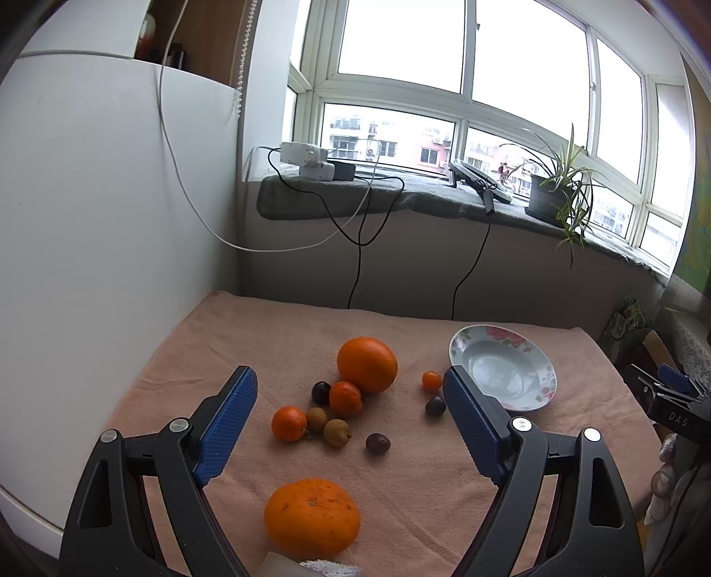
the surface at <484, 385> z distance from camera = 13.0 inches.
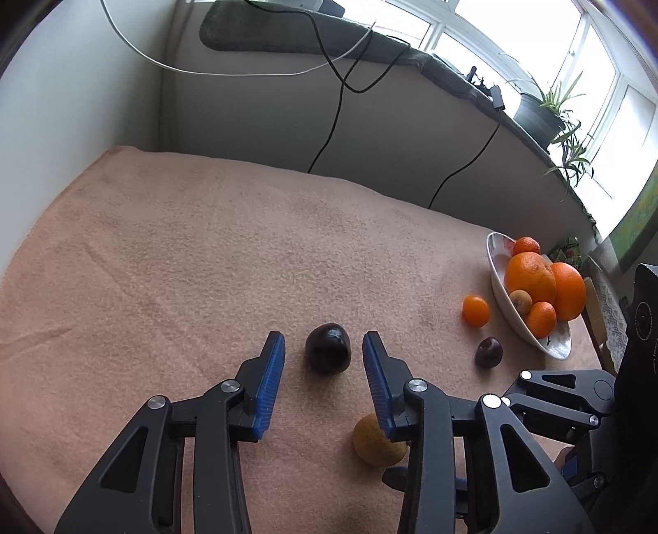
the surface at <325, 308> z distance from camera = 6.1 inches.
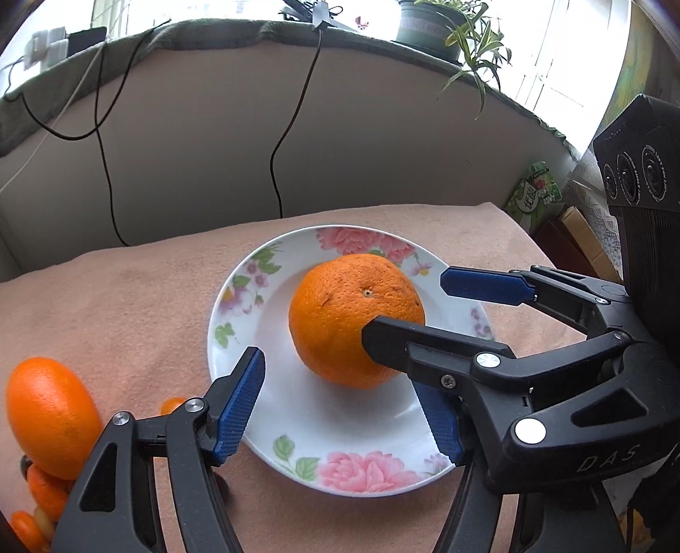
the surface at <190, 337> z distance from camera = 6.0 inches.
